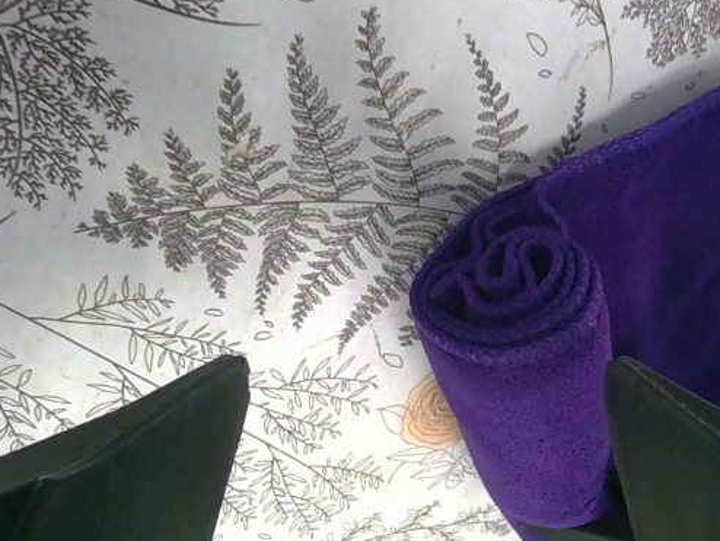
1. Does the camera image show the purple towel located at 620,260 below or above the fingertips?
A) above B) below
A
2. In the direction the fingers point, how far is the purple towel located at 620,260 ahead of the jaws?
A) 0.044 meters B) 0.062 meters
B
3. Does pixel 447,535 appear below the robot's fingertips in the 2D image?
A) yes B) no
A
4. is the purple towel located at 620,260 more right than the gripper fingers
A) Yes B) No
A
